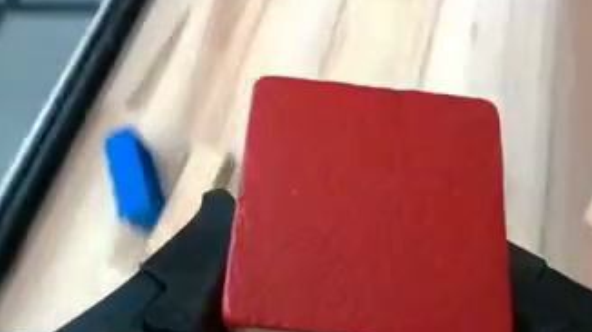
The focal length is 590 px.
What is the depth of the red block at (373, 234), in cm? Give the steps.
True span ≈ 3.2 cm
Edges: (233, 220), (506, 249)
Span in the image = √((506 − 233)² + (249 − 220)²) = 275 px
Depth = focal length × true span ÷ span in the image = 590 × 3.2 ÷ 275 = 6.9 cm
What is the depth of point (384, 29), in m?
0.417
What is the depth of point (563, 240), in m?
0.304
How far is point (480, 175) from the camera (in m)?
0.072
